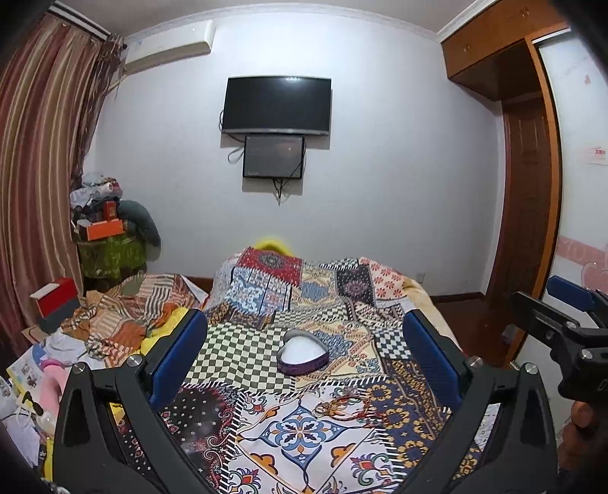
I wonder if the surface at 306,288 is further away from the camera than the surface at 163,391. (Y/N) Y
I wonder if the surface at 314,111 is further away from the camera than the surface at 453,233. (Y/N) N
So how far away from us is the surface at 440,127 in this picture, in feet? about 4.8 feet
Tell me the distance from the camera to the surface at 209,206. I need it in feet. about 5.1 feet
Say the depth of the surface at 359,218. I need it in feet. about 5.3 feet
